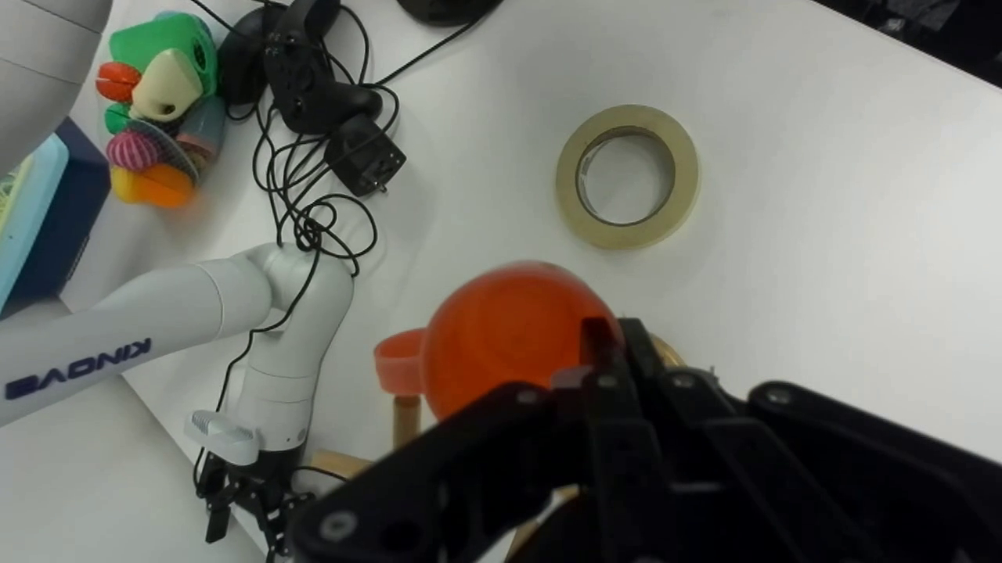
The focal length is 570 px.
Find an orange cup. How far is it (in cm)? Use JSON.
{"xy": [499, 338], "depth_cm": 17.1}
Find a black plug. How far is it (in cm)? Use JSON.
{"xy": [373, 161], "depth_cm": 53.2}
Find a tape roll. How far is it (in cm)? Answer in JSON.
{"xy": [624, 120], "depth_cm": 46.0}
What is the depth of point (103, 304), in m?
0.39
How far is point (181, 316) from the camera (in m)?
0.43
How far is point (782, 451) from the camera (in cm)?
9.6
